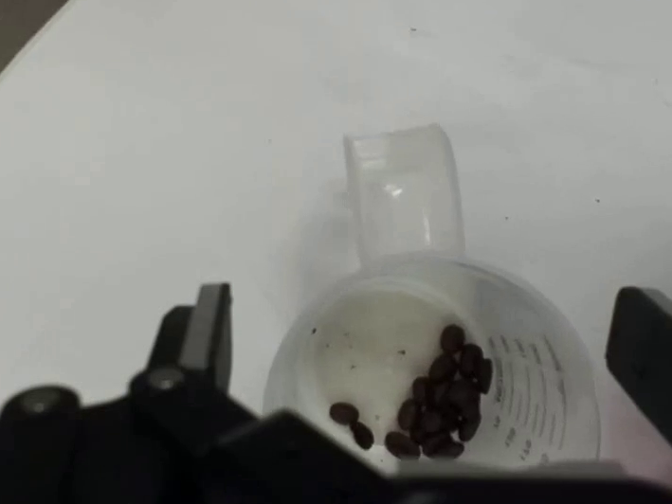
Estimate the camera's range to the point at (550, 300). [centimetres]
Roughly 25.7 cm.
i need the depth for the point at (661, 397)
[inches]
Maybe 5.8 in.
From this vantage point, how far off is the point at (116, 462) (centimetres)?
10.8 cm.
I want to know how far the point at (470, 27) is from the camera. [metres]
0.264 m.
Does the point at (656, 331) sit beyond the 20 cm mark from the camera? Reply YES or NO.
NO
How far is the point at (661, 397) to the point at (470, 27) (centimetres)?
Best guess: 16.4 cm.
